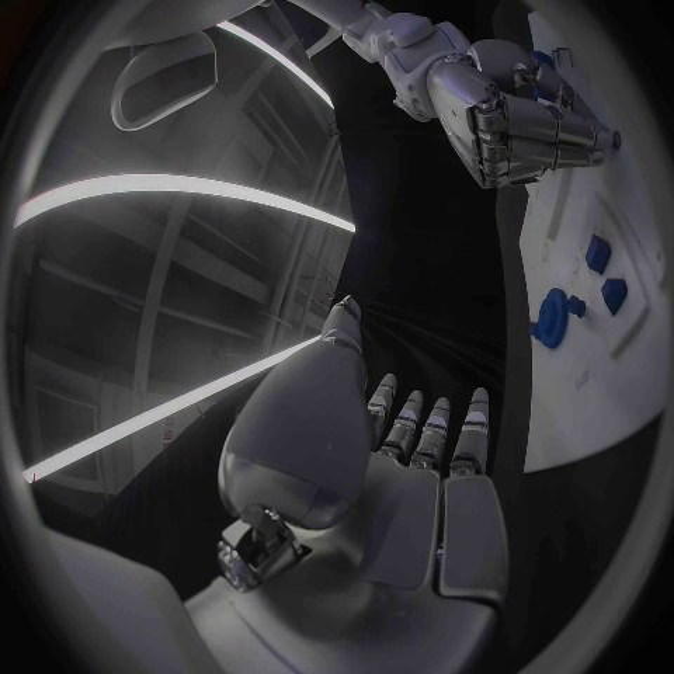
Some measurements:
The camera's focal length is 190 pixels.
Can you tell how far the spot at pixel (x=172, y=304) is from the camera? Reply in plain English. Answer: The spot at pixel (x=172, y=304) has a depth from the camera of 166.1 cm.
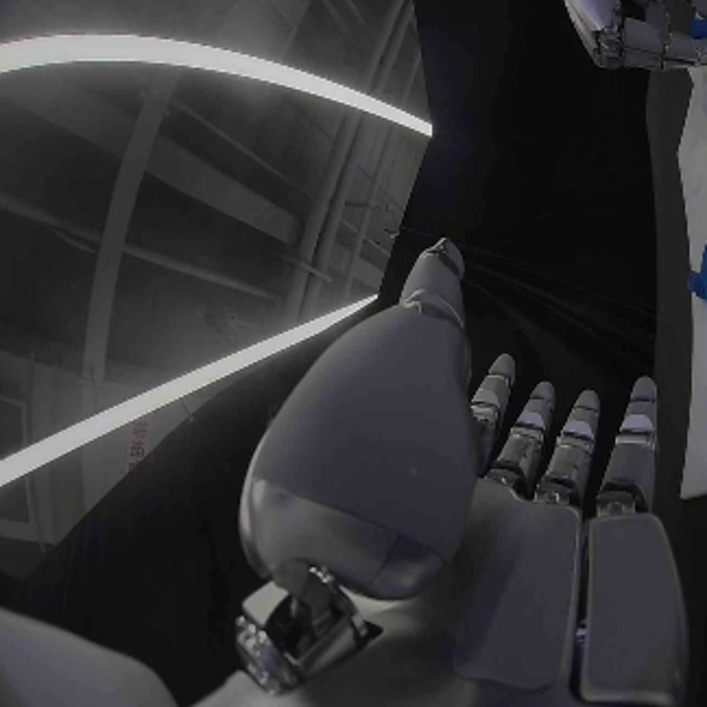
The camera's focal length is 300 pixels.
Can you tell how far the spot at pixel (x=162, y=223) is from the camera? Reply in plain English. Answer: The spot at pixel (x=162, y=223) has a depth from the camera of 193.9 cm.
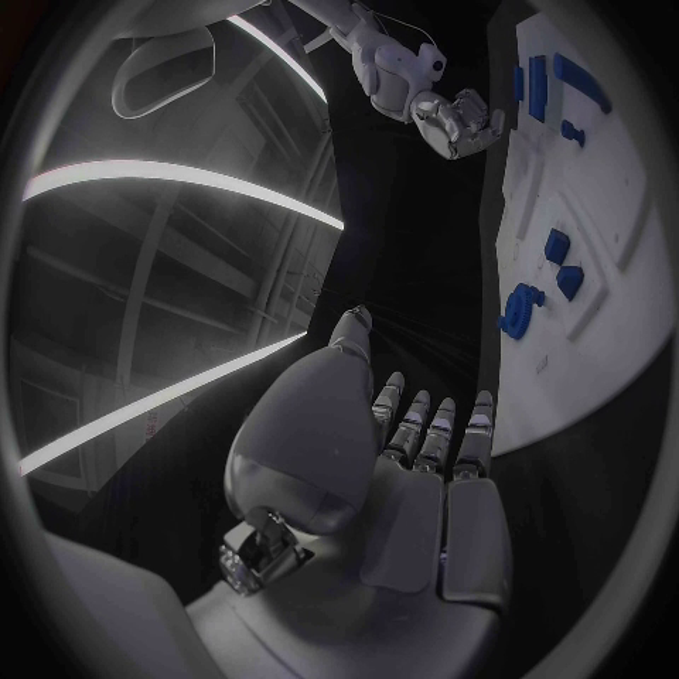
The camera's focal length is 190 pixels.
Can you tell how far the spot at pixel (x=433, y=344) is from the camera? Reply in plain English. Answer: The spot at pixel (x=433, y=344) has a depth from the camera of 110.2 cm.
